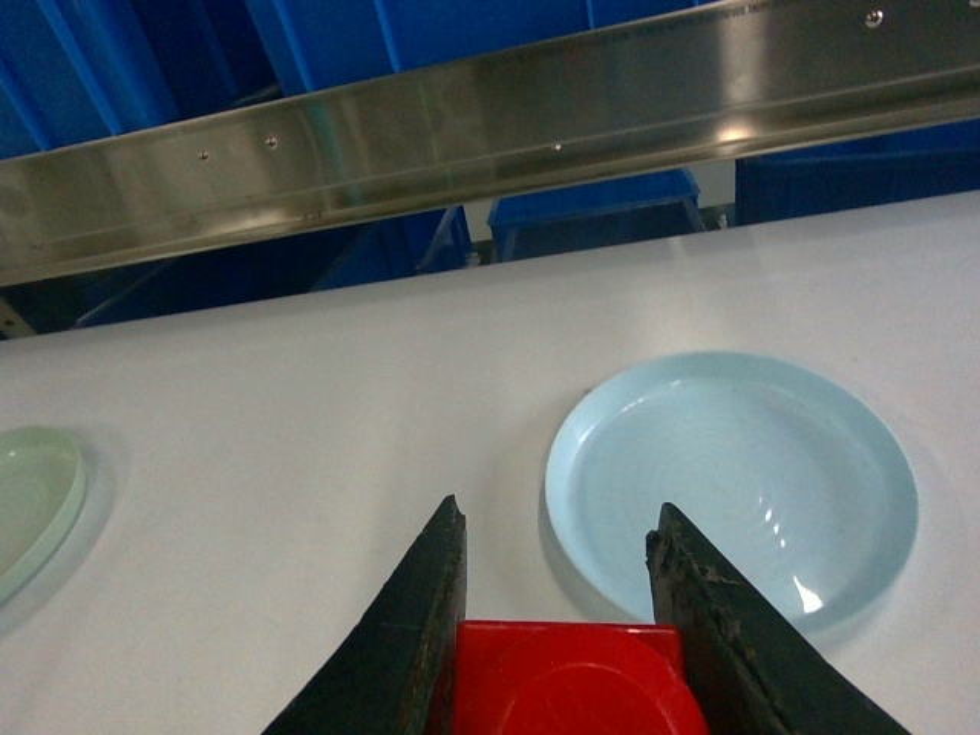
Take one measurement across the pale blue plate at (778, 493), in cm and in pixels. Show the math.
Actual size ~ 18.2 cm
Edges: (545, 473), (917, 506)
Size in the image = sqrt((917 - 545)**2 + (506 - 473)**2) = 373 px
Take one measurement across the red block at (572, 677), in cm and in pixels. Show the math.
Actual size ~ 2.8 cm
Edges: (455, 677), (685, 677)
Size in the image = 685 - 455 = 230 px
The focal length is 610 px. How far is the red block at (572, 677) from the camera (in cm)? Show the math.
Distance from the camera = focal length * actual size / size in the image = 610 * 2.8 / 230 = 7.4 cm
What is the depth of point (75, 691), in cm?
33.3
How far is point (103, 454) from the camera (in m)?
0.475
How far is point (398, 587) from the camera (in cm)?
7.5
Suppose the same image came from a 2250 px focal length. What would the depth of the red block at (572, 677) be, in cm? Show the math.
Distance from the camera = focal length * actual size / size in the image = 2250 * 2.8 / 230 = 27.4 cm
